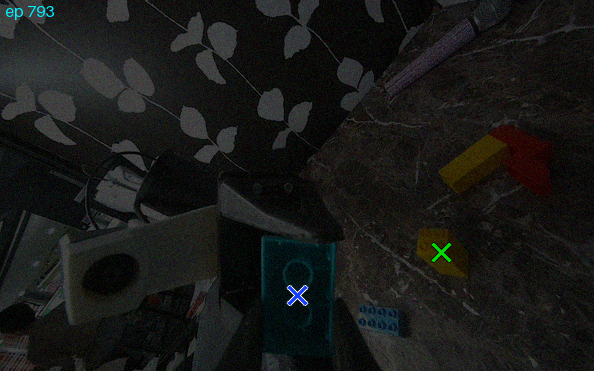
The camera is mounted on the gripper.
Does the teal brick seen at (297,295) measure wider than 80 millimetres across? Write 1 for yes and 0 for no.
0
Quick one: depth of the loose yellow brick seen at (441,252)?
~235 millimetres
